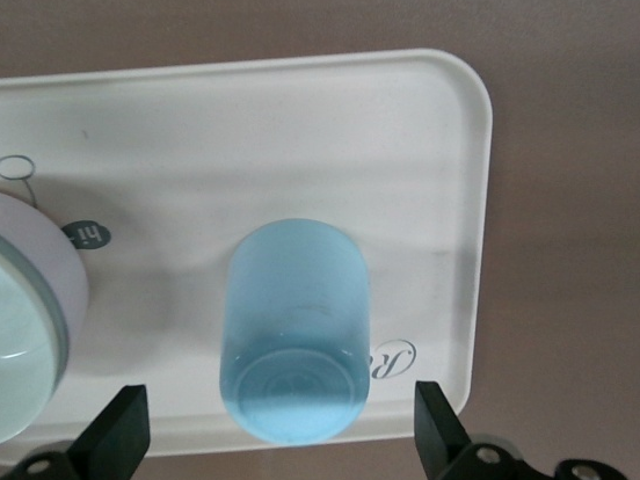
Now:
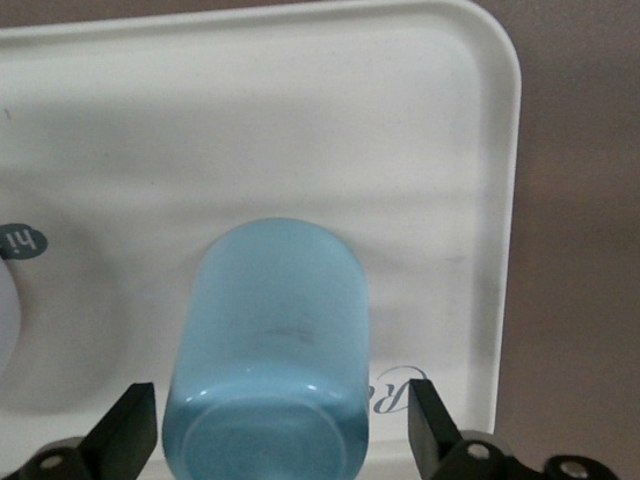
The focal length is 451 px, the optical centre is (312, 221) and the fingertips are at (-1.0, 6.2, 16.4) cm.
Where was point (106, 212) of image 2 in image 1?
[159, 213]
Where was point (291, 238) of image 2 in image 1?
[309, 235]
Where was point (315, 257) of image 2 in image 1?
[329, 251]
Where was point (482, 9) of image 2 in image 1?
[463, 62]
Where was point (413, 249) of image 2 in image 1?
[405, 243]
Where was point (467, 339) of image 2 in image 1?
[449, 317]
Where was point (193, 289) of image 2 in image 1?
[229, 274]
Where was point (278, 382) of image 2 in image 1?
[304, 343]
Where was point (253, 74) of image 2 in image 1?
[281, 107]
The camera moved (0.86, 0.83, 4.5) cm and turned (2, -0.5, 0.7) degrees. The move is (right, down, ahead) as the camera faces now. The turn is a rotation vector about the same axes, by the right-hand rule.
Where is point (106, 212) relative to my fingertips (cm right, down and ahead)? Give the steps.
Match in image 1: (159, 213)
Lens distortion: small
Without the rotation = (159, 213) rotated by (-2, 0.5, -0.7) degrees = (163, 231)
Disparity in x = 163 - 106 = 57 px
Pixels from centre = 163 - 312 = -149 px
Depth = (focal length × move right - pixels from centre × move ahead) / disparity = (451 × 0.86 - (-149) × 4.5) / 57 = (387.86 - (-670.5)) / 57 = 1058.36 / 57 = 18.6 cm
Right of the camera = (x - centre x) × depth / focal length = (106 - 312) × 18.6 / 451 = -8.5 cm
Down from the camera = (y - centre y) × depth / focal length = (212 - 221) × 18.6 / 451 = -0.4 cm
From the fingertips = (right, down, depth) - fingertips = (-8.5, -0.4, 18.6) - (-1.0, 6.2, 16.4) = (-7.5, -6.6, 2.2) cm
Is that point where the fingertips would close? no
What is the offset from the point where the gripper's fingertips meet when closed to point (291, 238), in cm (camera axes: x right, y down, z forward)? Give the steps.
Match in image 1: (309, 235)
Lens distortion: small
Without the rotation = (309, 235) rotated by (-2, 0.5, -0.7) degrees = (313, 251)
Disparity in x = 313 - 291 = 22 px
Pixels from centre = 313 - 312 = 1 px
Depth = (focal length × move right - pixels from centre × move ahead) / disparity = (451 × 0.86 - 1 × 4.5) / 22 = (387.86 - 4.5) / 22 = 383.36 / 22 = 17.4 cm
Right of the camera = (x - centre x) × depth / focal length = (291 - 312) × 17.4 / 451 = -0.8 cm
Down from the camera = (y - centre y) × depth / focal length = (238 - 221) × 17.4 / 451 = 0.7 cm
From the fingertips = (right, down, depth) - fingertips = (-0.8, 0.7, 17.4) - (-1.0, 6.2, 16.4) = (0.2, -5.5, 1.0) cm
Is that point where the fingertips would close? no
